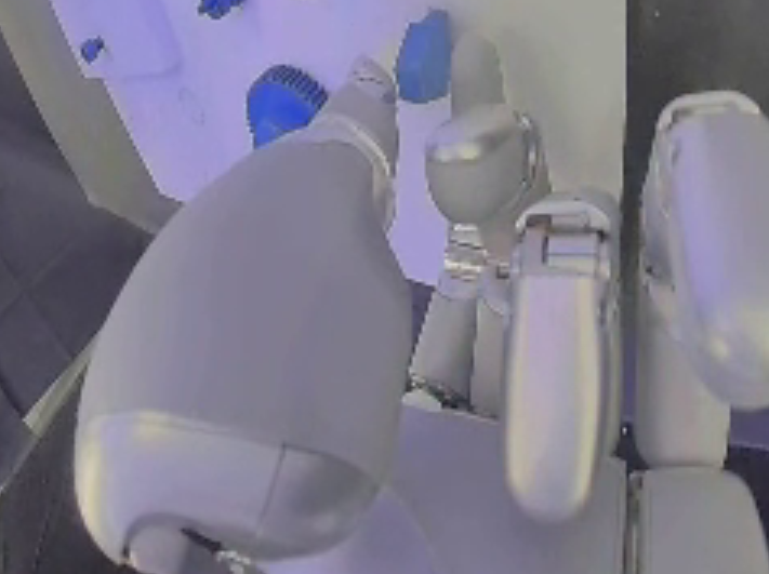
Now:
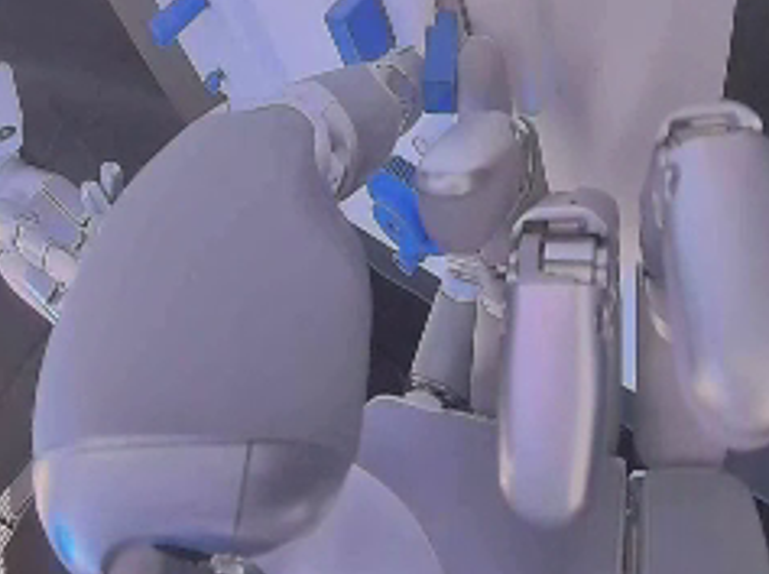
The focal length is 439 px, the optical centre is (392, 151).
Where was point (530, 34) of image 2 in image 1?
out of view
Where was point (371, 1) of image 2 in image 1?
out of view
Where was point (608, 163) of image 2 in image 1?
out of view
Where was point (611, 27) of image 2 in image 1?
out of view
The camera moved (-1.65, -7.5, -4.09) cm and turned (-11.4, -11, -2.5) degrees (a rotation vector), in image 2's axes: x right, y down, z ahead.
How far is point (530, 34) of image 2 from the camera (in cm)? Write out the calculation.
In image 1: out of view, so can't triangulate
Depth ≈ 11.8 cm
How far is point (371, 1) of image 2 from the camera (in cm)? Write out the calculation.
In image 1: out of view, so can't triangulate
Depth ≈ 14.9 cm
